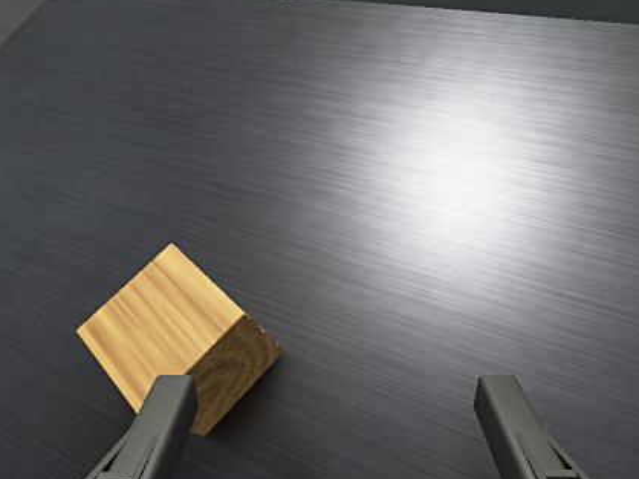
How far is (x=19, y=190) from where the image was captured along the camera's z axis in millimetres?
240

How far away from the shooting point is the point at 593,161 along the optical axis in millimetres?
172

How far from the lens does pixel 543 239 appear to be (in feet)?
0.527

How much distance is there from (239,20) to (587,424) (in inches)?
10.49

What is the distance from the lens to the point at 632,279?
146 mm

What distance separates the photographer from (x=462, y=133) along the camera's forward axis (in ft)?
0.633

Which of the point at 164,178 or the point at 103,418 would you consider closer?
the point at 103,418

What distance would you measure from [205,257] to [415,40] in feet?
0.493

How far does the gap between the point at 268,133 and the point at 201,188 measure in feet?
0.137

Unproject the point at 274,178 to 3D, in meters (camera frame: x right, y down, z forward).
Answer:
(-0.020, -0.028, 0.205)

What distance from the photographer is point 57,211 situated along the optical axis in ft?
0.741

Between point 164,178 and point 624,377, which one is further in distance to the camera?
point 164,178

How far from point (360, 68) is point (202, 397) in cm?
17.2

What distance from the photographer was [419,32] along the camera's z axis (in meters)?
0.231

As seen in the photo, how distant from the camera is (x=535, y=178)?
0.571 ft

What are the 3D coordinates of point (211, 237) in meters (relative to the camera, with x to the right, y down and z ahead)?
(-0.046, -0.001, 0.196)
